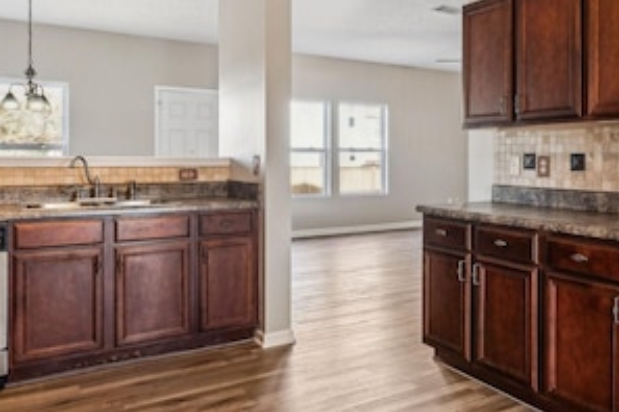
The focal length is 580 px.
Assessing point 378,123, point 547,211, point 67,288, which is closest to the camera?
point 547,211

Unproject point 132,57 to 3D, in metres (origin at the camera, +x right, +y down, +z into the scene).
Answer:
(-2.18, -1.93, 7.82)

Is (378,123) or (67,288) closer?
(67,288)

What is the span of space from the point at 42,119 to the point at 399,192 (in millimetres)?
5062

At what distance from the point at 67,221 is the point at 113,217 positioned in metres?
0.23

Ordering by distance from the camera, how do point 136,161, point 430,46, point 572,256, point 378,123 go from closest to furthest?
point 572,256 → point 136,161 → point 430,46 → point 378,123

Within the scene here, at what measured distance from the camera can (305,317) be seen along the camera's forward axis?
4577 millimetres

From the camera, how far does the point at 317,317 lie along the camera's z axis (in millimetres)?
4560

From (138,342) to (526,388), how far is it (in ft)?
7.40

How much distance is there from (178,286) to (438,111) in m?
7.04

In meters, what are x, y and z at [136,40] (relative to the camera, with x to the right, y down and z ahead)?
(-2.14, -2.15, 7.84)

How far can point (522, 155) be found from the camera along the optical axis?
3.44 metres

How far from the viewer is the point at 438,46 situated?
787 centimetres

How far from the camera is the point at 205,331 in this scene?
12.8 ft

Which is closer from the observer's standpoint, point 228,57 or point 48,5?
point 228,57

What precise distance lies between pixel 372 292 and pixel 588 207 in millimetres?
2567

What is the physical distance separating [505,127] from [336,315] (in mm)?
2089

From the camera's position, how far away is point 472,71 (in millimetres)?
3298

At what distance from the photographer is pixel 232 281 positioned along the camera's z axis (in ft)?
13.0

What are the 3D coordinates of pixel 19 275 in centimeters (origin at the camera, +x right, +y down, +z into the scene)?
(-149, 35, 344)

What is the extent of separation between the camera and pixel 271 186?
13.0ft

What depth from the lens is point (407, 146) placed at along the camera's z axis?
9518mm

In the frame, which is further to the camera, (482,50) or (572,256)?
(482,50)
